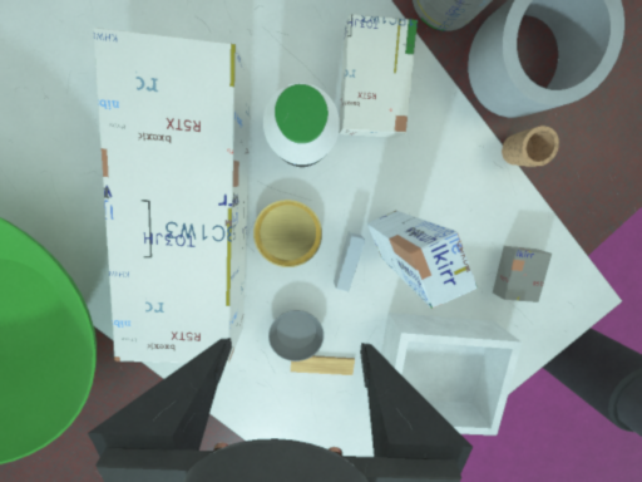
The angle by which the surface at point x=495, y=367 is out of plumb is 0 degrees.
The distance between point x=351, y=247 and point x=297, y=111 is 14.6 cm.
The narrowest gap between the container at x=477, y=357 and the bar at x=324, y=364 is 2.9 cm.
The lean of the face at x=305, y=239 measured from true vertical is 90 degrees.
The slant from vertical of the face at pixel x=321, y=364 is 89 degrees.
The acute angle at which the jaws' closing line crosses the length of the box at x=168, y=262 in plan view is 88 degrees.
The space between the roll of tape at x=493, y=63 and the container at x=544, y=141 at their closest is 1.3 cm.
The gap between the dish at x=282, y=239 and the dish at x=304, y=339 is 4.4 cm.
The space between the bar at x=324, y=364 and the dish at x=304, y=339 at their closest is 0.6 cm.
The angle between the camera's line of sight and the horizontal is 77 degrees.
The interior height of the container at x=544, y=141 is 2.4 cm.
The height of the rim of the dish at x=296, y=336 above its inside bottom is 1.1 cm.
